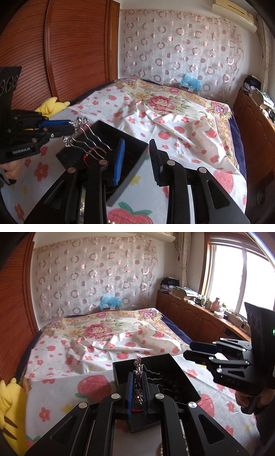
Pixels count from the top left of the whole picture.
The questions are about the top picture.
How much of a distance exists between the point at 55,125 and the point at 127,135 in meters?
0.128

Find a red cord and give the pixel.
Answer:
[86,157]

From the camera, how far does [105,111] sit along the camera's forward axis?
742 mm

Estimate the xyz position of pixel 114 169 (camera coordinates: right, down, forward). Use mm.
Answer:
(-17, 40, 72)

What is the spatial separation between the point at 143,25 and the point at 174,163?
7.007 feet

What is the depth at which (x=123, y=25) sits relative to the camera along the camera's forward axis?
59.66 inches

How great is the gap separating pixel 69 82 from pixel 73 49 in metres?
0.303

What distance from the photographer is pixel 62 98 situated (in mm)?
745

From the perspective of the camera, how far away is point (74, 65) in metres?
0.743

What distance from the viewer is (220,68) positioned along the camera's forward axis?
1216 millimetres

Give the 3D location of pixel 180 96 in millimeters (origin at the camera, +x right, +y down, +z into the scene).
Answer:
(468, -219, 1075)

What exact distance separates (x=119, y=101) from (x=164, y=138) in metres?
0.510

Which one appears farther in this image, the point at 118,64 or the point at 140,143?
the point at 118,64

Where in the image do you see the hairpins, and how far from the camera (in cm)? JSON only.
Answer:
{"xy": [89, 139], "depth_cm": 21.3}

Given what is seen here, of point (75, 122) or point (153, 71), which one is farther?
point (153, 71)

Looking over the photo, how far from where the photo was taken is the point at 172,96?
1074mm

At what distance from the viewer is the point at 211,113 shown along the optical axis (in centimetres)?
86.1

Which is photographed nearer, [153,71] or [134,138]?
[134,138]

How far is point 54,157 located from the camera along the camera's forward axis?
0.191m
